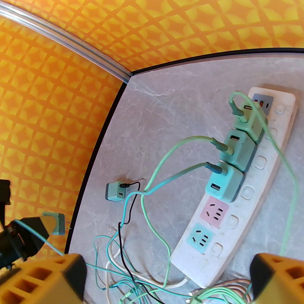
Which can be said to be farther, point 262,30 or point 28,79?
point 28,79

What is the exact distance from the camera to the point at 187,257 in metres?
0.250

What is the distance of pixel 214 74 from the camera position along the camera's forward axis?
0.374m

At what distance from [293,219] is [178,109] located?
0.307 m

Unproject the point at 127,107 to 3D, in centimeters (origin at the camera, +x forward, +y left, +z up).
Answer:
(57.2, 7.2, 13.1)

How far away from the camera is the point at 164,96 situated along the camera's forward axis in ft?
1.519

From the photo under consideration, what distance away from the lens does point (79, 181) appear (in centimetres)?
63.6

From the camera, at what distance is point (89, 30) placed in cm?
46.5

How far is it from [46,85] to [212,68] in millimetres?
466

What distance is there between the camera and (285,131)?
21.4 cm

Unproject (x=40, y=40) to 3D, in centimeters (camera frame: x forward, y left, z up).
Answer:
(45.5, 34.9, 34.9)

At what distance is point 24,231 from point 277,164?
390 millimetres

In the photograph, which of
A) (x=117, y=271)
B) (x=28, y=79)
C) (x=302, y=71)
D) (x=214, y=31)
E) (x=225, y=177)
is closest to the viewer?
(x=225, y=177)

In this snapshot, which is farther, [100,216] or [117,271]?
[100,216]

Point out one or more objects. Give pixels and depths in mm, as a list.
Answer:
- long white power strip [271, 166]: 214 mm

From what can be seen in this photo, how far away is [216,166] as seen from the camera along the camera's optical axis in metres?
0.203

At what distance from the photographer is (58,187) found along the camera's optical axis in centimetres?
58.9

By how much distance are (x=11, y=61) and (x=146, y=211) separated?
0.565 meters
